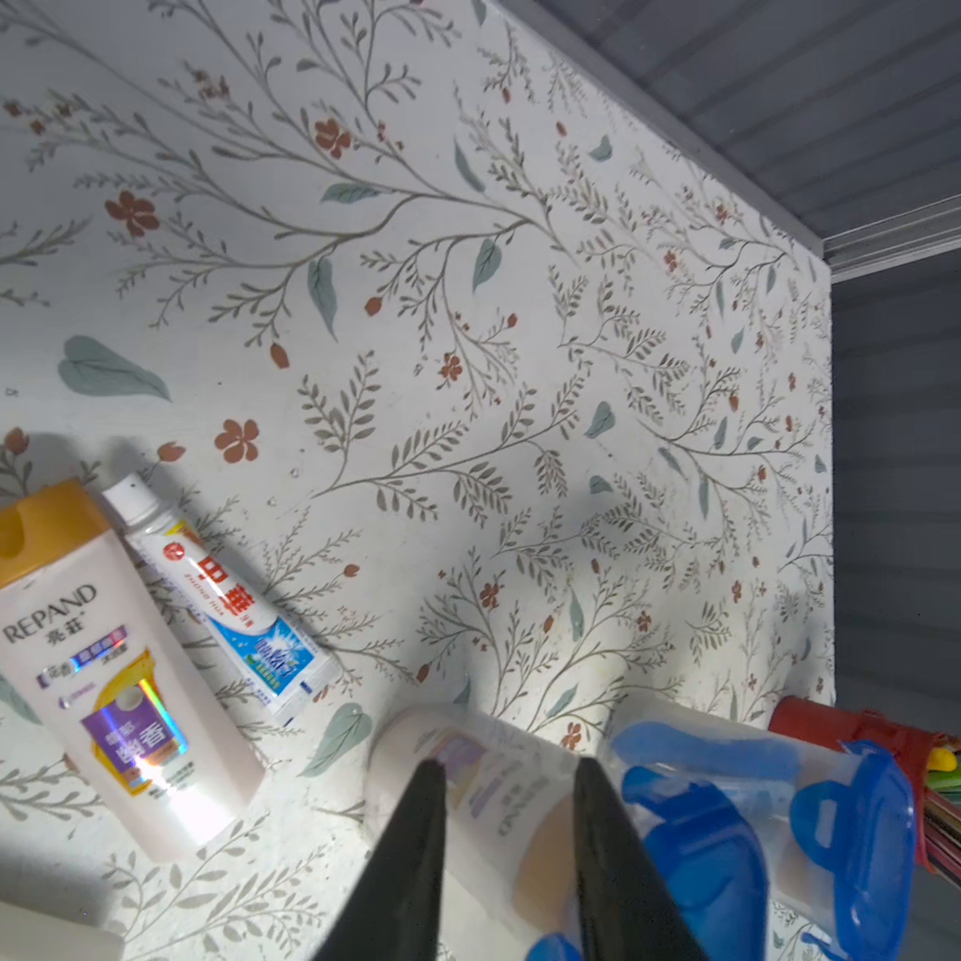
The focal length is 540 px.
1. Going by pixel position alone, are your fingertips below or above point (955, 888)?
In the image, the fingertips are above point (955, 888).
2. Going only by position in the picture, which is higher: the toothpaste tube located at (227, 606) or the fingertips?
The toothpaste tube located at (227, 606) is higher in the picture.
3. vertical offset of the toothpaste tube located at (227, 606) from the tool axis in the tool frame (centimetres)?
The gripper should go 3.6 centimetres down.
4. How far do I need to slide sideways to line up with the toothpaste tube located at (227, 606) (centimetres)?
It's 9.7 centimetres left.
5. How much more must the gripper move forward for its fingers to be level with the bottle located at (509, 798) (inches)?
Roughly 2.1 inches.
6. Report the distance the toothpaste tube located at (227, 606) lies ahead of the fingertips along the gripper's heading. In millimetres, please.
About 90 millimetres.
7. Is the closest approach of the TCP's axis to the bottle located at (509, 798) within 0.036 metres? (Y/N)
N.
